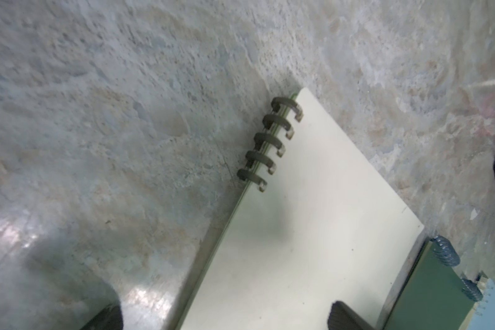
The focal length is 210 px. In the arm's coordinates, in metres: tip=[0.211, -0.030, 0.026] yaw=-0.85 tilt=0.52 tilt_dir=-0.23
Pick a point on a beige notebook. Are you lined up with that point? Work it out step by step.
Beige notebook: pixel (316, 243)
Where the gripper would land: (207, 283)
Error right in the image ~ 0.076 m
Error up in the image ~ 0.009 m
Image right, in the arm's axes = (cos(yaw), sin(yaw)) = (cos(-0.85), sin(-0.85)) = (0.660, -0.751)
Image up, in the arm's axes = (-sin(yaw), cos(yaw)) = (0.751, 0.660)
Move = error right * image right + error up * image up = 0.076 * (0.660, -0.751) + 0.009 * (0.751, 0.660) = (0.057, -0.051) m
Goal = tip + move = (0.211, -0.030) + (0.057, -0.051) = (0.268, -0.081) m
Length of the move = sqrt(0.057**2 + (-0.051)**2) = 0.076 m
Lined up (within 0.02 m)? 0.076 >= 0.02, so no
